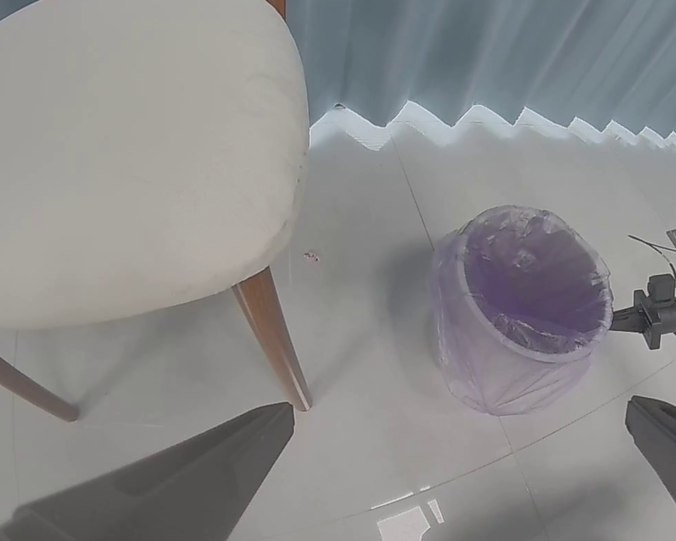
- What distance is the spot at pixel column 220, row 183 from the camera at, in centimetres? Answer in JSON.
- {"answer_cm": 18.3}
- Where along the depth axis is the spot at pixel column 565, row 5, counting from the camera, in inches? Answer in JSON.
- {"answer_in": 22.3}
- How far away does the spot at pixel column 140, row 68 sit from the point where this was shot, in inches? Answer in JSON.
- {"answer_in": 8.9}
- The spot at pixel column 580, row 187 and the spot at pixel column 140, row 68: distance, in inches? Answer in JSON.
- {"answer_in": 40.1}
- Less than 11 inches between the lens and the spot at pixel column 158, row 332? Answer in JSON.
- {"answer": false}
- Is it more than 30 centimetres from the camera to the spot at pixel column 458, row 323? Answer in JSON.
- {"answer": true}
